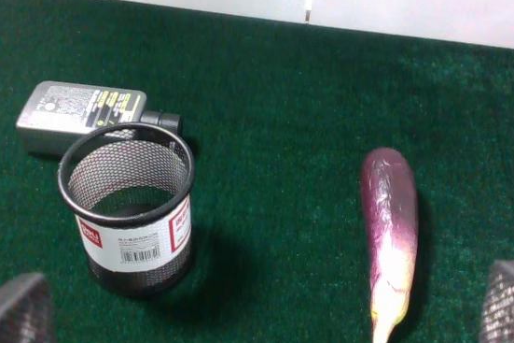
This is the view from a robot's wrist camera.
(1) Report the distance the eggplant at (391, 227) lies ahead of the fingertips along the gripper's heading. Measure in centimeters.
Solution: Around 27.5 centimeters
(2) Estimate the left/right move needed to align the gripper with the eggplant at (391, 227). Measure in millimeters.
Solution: 110 millimeters right
